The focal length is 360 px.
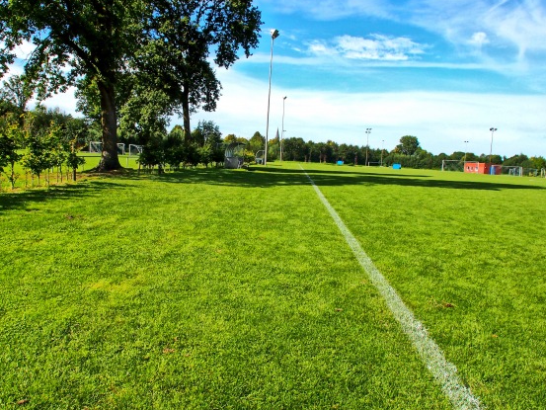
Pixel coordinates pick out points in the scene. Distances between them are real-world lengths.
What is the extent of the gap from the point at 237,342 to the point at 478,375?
5.82 feet

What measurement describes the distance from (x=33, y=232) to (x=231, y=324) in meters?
4.31

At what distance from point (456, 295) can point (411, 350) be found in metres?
1.53

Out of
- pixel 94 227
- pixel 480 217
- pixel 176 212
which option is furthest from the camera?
pixel 480 217

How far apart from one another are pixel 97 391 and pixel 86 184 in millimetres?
11640

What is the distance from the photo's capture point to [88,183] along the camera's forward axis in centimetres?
1274

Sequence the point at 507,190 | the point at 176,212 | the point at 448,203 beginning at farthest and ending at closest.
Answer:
the point at 507,190, the point at 448,203, the point at 176,212

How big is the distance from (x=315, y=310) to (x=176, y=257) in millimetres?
2326

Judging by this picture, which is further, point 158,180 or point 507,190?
point 507,190

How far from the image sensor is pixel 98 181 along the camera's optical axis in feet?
44.7

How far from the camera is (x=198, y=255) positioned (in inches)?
200

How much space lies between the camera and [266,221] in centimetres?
769

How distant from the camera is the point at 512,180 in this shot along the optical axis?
3908 cm

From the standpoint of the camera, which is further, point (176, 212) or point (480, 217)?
point (480, 217)

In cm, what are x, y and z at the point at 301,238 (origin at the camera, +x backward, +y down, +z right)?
(-636, 60, 51)

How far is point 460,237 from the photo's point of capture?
7093 mm

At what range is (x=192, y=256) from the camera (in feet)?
16.5

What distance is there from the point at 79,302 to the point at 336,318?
95.3 inches

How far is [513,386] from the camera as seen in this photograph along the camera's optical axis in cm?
240

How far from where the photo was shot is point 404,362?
2.65m

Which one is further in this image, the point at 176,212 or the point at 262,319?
the point at 176,212

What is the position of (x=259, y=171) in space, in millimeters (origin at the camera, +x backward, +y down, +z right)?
(-28833, -2718, -1115)

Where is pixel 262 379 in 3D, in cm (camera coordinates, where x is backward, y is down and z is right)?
(-238, 116, -7)
